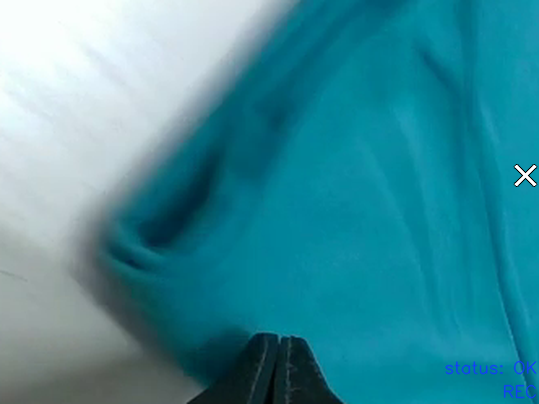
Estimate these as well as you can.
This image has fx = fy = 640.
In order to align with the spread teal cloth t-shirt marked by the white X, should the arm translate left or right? Right
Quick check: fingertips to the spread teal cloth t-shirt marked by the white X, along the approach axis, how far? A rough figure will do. 4 inches
